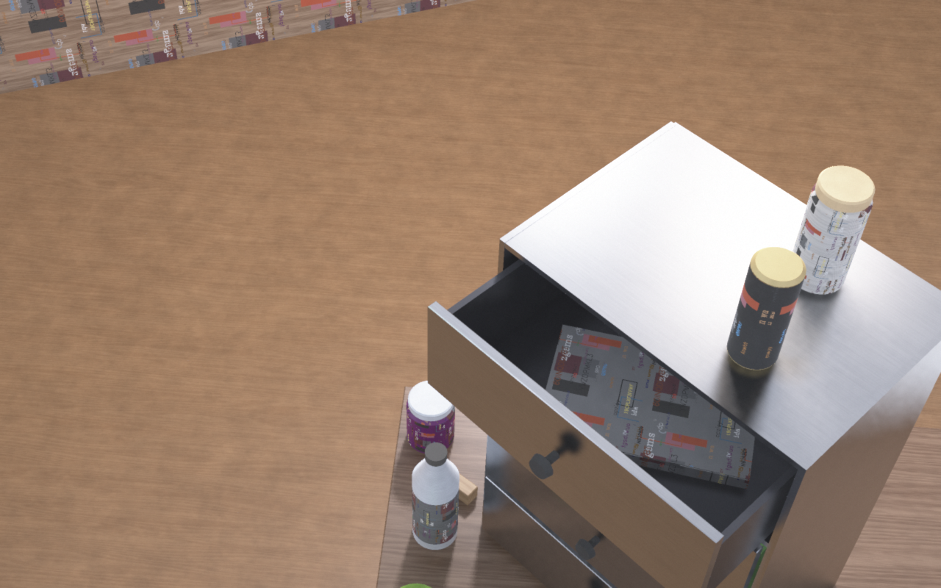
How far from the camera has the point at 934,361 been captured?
53.29 inches

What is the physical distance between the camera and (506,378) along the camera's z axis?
1.294m

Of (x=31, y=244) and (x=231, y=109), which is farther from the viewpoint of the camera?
(x=231, y=109)

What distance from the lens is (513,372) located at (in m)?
1.283

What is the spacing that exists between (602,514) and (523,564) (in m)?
0.516

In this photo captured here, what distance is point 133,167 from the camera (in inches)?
140.26

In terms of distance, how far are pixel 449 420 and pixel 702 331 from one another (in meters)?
0.632

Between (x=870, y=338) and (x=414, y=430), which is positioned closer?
(x=870, y=338)

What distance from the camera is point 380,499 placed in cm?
285.9

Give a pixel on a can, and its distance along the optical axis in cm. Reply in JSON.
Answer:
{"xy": [765, 307], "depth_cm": 120.6}

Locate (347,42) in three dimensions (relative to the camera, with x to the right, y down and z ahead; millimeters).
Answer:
(-389, -795, 3971)

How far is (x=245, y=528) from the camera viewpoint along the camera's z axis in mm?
2799

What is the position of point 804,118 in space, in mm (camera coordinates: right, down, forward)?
(1005, -527, 3783)

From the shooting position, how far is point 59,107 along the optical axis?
372.6 centimetres

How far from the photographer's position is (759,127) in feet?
12.305

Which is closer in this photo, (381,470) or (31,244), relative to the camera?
(381,470)

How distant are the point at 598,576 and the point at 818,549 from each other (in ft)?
0.930

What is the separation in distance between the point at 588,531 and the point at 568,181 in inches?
82.39
